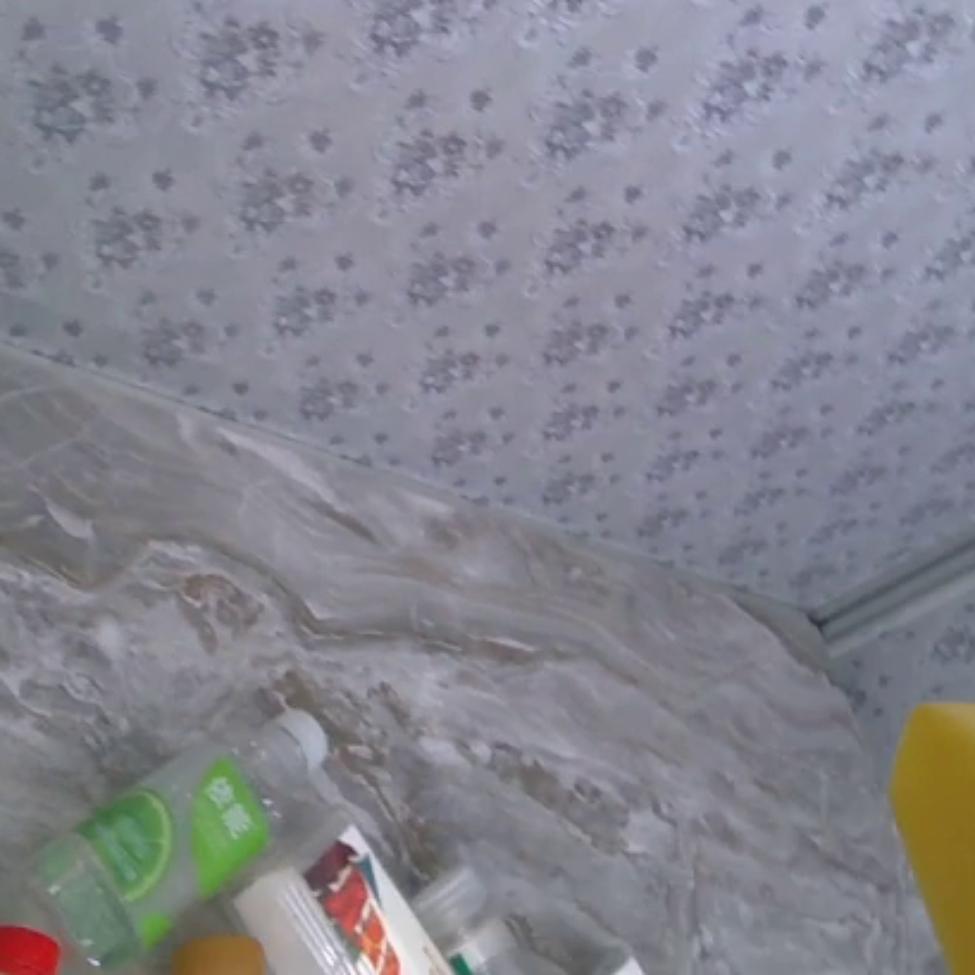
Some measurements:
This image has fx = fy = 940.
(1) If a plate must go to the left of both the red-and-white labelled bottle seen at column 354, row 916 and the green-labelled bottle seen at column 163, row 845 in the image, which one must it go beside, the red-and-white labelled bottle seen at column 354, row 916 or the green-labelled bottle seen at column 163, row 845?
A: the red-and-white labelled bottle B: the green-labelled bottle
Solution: B
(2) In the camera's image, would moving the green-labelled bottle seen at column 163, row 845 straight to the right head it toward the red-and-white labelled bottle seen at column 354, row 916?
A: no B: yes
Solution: B
